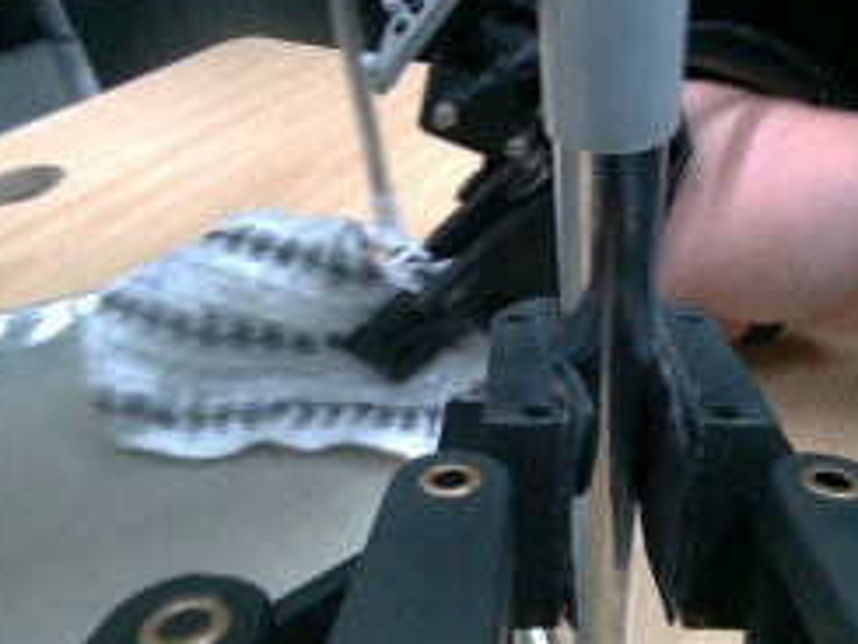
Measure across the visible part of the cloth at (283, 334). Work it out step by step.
Real size ≈ 7.9 cm
Endpoints: (283, 215), (283, 446)
Size in the image = 446 − 215 = 231 px
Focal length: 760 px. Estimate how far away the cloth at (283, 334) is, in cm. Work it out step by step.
Distance = focal length × real size ÷ size in the image = 760 × 7.9 ÷ 231 = 26.0 cm
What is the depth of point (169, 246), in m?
0.375
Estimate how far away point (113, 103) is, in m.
0.533
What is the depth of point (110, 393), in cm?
26.1
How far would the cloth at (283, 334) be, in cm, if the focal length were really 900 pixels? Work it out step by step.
Distance = focal length × real size ÷ size in the image = 900 × 7.9 ÷ 231 = 30.8 cm
